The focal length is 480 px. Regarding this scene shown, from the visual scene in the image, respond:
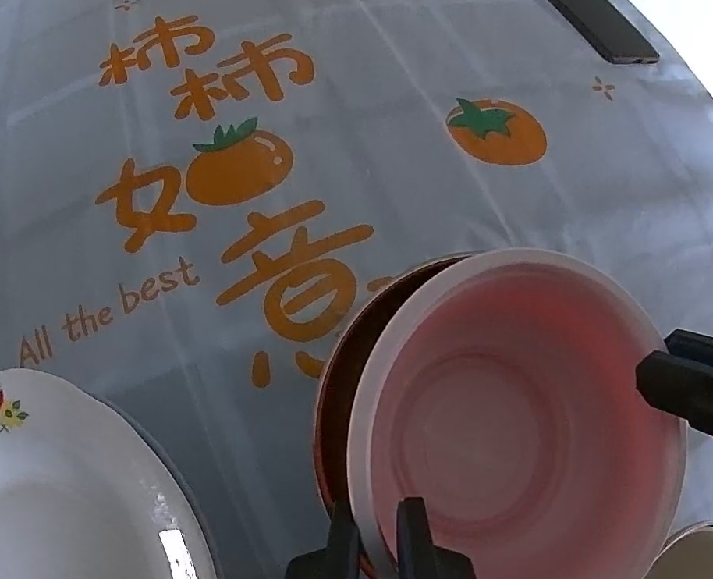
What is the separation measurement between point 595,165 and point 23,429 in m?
0.34

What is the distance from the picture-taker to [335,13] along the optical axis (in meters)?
0.30

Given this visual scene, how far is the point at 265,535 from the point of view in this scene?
0.586ft

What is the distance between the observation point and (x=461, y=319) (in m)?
0.15

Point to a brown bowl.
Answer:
(344,352)

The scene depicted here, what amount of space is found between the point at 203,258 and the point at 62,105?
0.556 feet

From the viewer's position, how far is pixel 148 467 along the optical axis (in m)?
0.15

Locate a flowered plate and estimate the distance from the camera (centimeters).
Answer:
(40, 539), 15.3 centimeters

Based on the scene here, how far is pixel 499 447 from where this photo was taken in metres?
0.16

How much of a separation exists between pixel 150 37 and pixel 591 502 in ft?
1.22

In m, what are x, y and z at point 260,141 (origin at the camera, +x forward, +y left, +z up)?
(0.252, 0.052, 0.083)

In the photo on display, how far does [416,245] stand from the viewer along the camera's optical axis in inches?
9.24

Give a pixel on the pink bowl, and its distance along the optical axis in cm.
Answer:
(524, 446), 16.2 cm

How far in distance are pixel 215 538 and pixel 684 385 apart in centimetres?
18.6

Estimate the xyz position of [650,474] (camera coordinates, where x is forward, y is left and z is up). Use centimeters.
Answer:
(12.8, -9.8, -5.6)

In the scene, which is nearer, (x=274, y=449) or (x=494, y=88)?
(x=274, y=449)

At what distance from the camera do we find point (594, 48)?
12.76 inches

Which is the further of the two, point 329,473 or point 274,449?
point 274,449

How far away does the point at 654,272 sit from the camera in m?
0.25

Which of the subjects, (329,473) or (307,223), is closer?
(329,473)

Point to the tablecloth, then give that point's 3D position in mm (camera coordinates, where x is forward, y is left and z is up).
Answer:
(367, 111), at (266, -6, 104)
